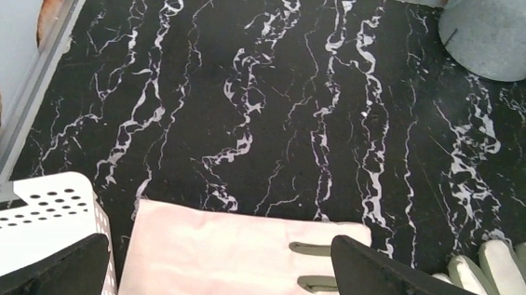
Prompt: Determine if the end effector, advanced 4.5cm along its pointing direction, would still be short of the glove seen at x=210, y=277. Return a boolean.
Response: true

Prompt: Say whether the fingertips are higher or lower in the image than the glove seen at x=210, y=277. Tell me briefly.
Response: In the image, the fingertips appear higher than the glove seen at x=210, y=277.

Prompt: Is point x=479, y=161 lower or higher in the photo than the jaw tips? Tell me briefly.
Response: Point x=479, y=161 is higher in the photo.

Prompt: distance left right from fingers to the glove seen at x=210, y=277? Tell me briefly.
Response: Best guess: 1.0cm left.

